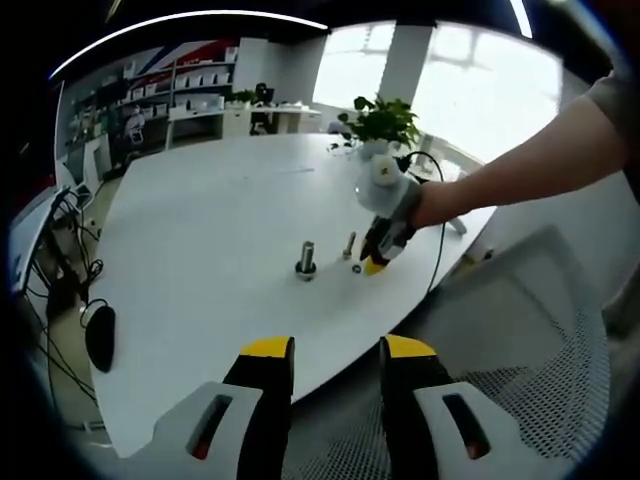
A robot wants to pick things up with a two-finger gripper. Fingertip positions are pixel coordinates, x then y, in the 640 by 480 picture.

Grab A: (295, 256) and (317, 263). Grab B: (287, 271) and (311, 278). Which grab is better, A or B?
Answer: A

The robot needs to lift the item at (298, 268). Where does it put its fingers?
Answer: [[295, 258], [317, 261]]

